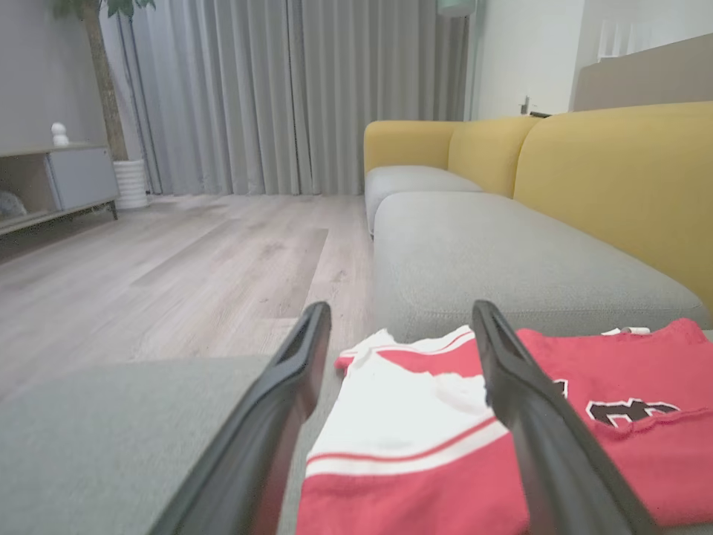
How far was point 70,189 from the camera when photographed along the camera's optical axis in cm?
219.4

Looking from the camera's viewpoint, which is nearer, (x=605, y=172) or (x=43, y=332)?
(x=605, y=172)

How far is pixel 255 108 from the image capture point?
336.7 centimetres

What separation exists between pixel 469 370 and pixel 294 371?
10.55 inches

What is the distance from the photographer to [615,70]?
4.257 ft

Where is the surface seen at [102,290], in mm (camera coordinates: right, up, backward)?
(-973, -91, -1483)

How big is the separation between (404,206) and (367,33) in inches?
105.63

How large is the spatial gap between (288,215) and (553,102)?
71.44 inches

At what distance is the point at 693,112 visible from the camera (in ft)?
2.259

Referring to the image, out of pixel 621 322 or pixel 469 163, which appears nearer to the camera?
pixel 621 322

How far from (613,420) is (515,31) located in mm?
2633

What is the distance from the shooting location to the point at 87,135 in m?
2.834

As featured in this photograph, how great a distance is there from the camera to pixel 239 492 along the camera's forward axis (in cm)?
5.8

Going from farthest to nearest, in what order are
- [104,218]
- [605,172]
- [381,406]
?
[104,218] → [605,172] → [381,406]

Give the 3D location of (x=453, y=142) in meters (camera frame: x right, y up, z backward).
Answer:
(0.672, 0.870, -2.489)

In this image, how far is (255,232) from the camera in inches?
89.04

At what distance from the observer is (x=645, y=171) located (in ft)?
2.521
